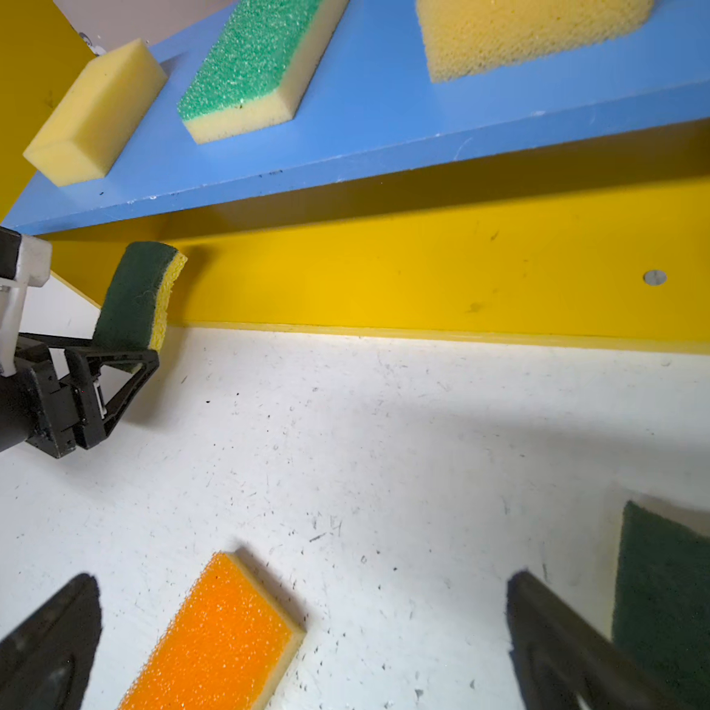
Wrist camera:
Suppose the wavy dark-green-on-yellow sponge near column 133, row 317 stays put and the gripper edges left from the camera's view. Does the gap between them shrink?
Yes.
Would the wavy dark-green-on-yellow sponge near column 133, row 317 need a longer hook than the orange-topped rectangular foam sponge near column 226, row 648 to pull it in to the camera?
Yes.
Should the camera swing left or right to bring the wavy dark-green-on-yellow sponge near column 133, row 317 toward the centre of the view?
Left.
